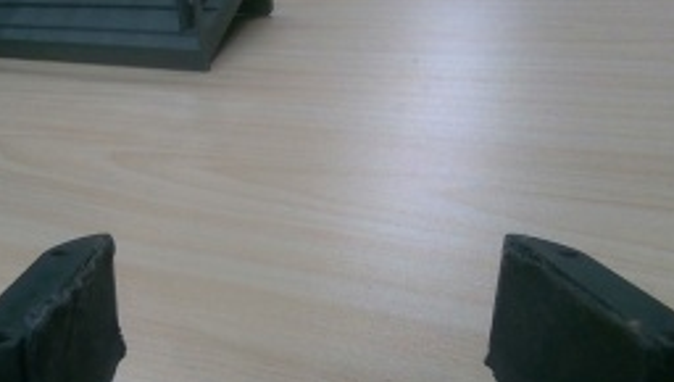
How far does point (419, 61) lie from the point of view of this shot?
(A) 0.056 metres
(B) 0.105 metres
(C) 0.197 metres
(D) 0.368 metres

D

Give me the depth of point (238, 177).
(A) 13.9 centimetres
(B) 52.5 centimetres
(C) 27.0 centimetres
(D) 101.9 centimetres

C

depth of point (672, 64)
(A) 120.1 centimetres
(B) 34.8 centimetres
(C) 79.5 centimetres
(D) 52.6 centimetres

B

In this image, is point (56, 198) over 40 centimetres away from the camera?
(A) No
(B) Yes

A

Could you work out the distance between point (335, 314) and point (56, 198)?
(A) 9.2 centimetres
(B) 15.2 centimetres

B

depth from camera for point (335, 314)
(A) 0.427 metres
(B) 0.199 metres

B

